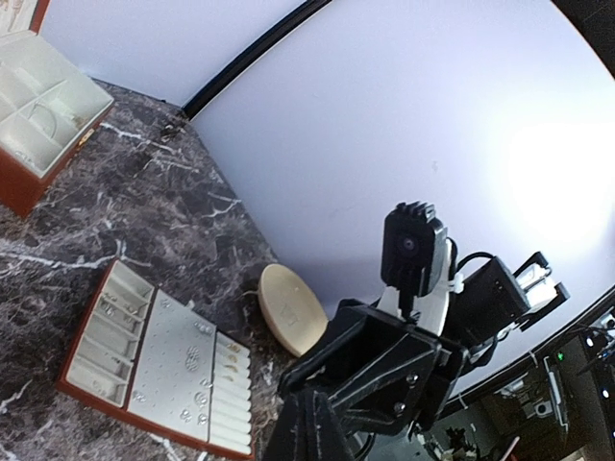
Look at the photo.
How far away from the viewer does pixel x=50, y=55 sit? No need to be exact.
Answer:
33 centimeters
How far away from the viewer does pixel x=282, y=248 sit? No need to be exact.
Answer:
79 centimeters
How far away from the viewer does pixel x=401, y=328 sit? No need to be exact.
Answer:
19 centimeters
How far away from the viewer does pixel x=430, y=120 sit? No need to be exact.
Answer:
66 centimeters
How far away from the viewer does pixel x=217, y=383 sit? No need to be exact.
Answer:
33 centimeters
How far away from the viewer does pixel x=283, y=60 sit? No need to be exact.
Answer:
76 centimeters
